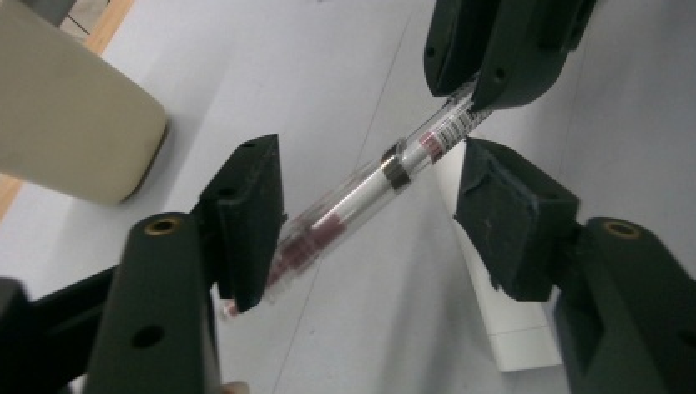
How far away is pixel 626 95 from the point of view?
151 mm

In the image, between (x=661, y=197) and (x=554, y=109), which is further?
(x=554, y=109)

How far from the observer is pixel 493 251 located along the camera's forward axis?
9.0 cm

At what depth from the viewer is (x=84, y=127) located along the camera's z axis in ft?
0.671

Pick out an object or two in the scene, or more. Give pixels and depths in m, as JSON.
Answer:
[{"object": "white flat strip", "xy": [501, 333], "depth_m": 0.120}]

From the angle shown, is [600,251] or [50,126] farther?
[50,126]

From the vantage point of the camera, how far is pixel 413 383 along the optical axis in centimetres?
14.3

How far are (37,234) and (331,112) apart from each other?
0.251 metres

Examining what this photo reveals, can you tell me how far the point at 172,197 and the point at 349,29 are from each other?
0.156m

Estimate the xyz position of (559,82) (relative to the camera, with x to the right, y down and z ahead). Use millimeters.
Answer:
(97, -52, 165)

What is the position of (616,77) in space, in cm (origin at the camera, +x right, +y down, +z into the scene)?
(11.6, -5.2, 15.6)

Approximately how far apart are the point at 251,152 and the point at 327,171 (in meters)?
0.098

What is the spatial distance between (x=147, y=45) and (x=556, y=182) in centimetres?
34.9

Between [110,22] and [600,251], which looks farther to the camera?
[110,22]

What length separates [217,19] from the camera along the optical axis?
289 millimetres

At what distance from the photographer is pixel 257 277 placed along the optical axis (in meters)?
0.082

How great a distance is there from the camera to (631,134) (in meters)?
0.145

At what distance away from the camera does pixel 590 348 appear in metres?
0.065
